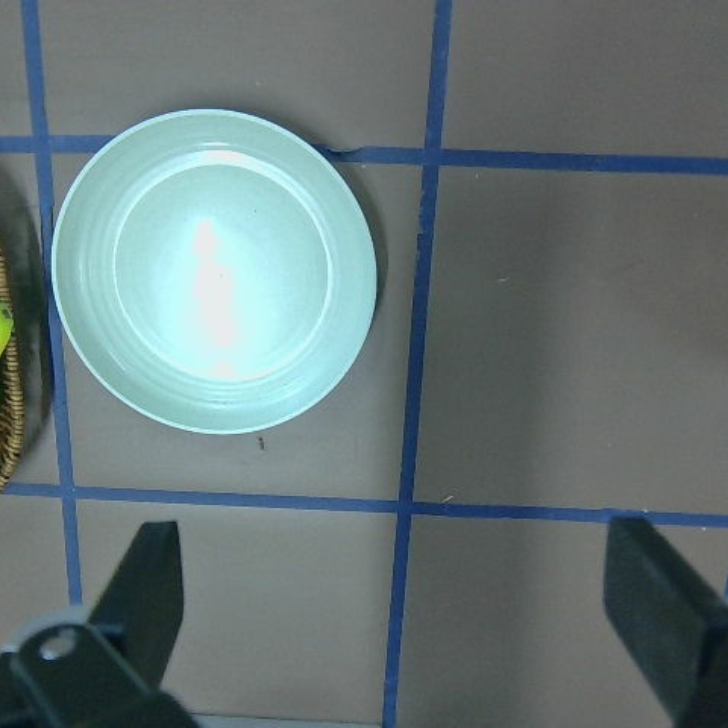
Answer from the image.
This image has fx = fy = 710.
the pale mint plate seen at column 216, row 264 from fingertips, gripper axes = Left: 0.10 metres; up: 0.04 metres; forward: 0.30 metres.
